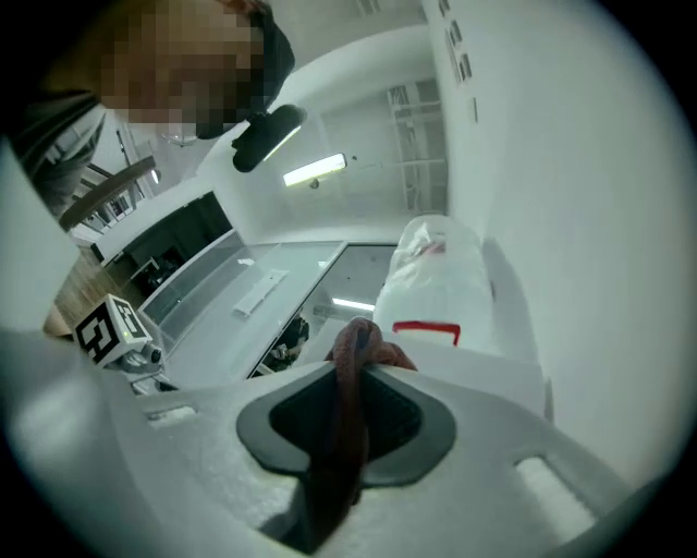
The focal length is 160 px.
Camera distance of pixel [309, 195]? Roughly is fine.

316 cm

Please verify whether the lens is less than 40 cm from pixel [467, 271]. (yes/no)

yes

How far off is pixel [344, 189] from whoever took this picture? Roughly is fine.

272 cm

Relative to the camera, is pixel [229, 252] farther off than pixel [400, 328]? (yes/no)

yes

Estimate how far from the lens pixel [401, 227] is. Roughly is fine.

203 cm

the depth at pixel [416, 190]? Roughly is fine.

218 cm

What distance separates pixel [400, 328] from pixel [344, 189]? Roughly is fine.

303 cm

